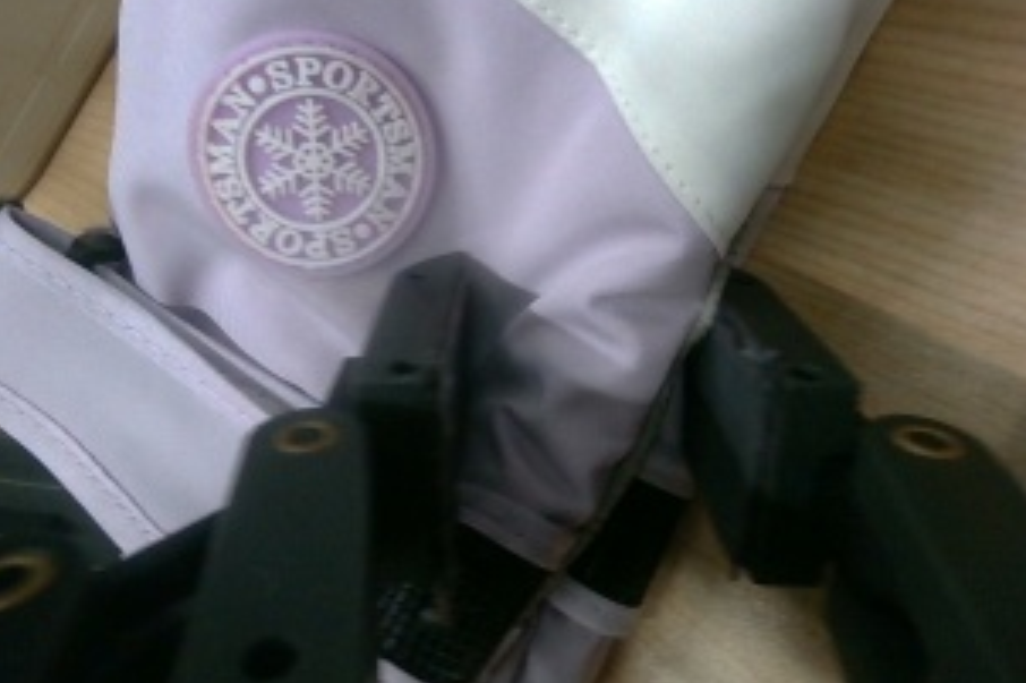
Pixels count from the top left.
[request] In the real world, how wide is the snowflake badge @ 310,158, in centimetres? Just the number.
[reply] 3.3
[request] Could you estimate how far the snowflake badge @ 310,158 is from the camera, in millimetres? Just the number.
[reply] 99
